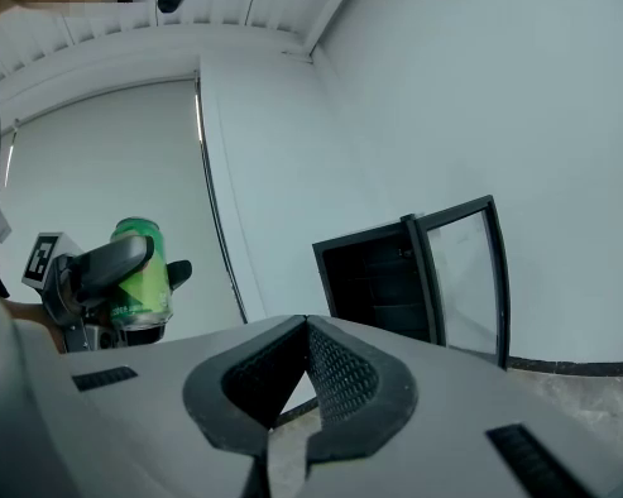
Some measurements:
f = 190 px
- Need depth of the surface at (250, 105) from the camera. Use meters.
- about 1.045 metres
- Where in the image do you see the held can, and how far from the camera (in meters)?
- (144, 274), 0.156 metres
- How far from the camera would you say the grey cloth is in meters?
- no grey cloth in view
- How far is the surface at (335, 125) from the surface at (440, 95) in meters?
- about 0.796 metres
